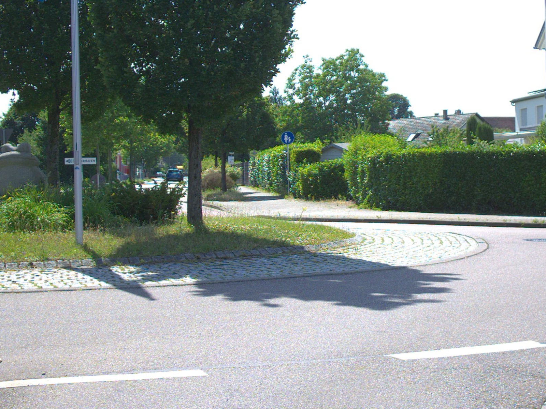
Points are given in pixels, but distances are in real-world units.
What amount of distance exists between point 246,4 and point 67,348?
9.94 metres

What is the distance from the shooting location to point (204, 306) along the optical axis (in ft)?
40.5

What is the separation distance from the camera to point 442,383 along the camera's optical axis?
8.45 meters

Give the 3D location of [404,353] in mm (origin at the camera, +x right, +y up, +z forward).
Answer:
(1078, -1221, 9608)

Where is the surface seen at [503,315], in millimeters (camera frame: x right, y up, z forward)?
(2314, -1110, 11732)

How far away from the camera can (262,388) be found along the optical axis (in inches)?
324

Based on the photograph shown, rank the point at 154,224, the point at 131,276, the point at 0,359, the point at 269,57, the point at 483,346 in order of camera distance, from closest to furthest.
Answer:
the point at 0,359
the point at 483,346
the point at 131,276
the point at 269,57
the point at 154,224

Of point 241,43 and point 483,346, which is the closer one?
point 483,346

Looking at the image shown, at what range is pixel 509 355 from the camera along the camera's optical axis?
972 cm

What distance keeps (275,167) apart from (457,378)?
56.3 meters

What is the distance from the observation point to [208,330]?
35.0 ft

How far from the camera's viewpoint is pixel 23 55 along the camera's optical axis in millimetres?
24594

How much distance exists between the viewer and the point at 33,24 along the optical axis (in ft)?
80.6

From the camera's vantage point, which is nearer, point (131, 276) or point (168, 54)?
point (131, 276)

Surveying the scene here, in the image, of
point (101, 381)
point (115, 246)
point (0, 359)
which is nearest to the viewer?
point (101, 381)

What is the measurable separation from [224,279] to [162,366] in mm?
5461

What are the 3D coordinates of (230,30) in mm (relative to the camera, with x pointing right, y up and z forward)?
(-644, 2657, 17920)

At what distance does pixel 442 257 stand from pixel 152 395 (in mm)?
10684

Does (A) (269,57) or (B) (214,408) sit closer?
(B) (214,408)

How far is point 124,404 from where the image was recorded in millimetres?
7714

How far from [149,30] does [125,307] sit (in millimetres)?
6972

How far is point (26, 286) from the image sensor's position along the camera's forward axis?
13991 mm

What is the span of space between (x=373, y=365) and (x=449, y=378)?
2.46ft
